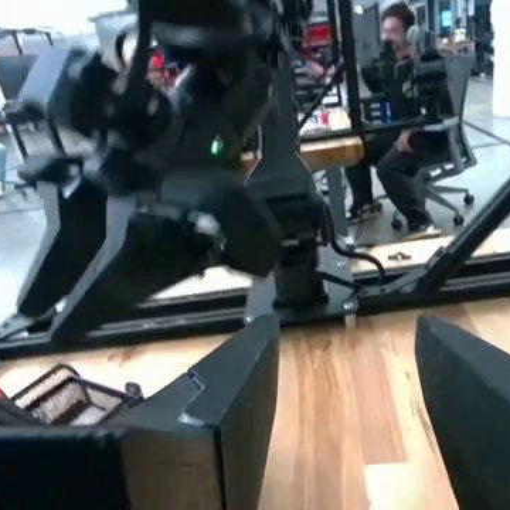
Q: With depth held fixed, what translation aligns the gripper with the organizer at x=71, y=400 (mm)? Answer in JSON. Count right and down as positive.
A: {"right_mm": -221, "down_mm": 194}
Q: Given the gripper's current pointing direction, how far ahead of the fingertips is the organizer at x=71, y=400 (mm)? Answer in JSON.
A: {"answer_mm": 230}
